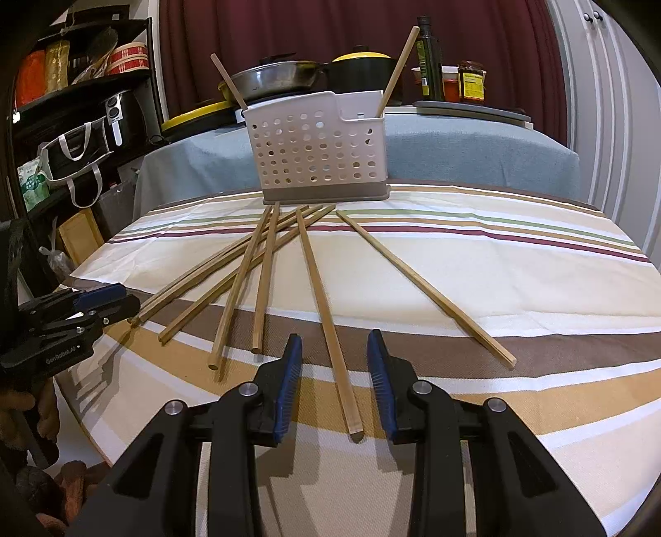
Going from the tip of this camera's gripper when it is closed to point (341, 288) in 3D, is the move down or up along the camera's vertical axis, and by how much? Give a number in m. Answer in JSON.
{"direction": "up", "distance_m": 0.030}

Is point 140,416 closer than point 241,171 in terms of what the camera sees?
Yes

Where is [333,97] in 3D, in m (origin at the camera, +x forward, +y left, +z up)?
(0.238, 0.001, 0.208)

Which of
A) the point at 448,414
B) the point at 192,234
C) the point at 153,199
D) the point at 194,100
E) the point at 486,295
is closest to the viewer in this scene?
the point at 448,414

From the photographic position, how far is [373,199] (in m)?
0.310

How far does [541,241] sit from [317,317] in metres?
0.235

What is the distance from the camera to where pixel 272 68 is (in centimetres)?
47.8

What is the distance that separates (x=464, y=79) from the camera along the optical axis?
40.5cm

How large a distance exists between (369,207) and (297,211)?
0.089 meters

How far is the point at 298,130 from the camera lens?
10.80 inches

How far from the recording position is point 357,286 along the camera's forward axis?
0.177m

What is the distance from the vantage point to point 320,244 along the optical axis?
232 millimetres

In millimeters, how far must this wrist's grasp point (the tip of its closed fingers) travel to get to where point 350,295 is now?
48

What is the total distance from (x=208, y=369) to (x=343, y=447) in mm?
90

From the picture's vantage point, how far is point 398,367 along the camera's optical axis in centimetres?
8.8

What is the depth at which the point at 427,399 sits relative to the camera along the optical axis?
0.069m

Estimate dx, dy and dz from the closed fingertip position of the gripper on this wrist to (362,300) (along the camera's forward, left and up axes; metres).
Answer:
(0.035, -0.017, 0.022)

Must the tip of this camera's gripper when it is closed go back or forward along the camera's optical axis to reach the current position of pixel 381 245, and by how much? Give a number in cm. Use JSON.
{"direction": "forward", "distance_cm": 8.3}

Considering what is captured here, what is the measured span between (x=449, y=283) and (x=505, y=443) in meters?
0.130

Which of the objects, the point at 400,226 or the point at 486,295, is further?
the point at 400,226

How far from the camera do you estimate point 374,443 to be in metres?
0.091

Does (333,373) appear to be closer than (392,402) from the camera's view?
No

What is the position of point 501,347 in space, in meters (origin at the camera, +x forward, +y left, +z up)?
(0.110, -0.089, -0.037)

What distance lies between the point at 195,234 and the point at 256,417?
30.9 cm

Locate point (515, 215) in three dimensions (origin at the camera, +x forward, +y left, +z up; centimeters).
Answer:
(24.4, -22.1, 7.7)

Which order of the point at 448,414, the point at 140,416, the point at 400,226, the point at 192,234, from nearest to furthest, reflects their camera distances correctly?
the point at 448,414 → the point at 140,416 → the point at 400,226 → the point at 192,234

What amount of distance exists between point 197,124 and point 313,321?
813 mm
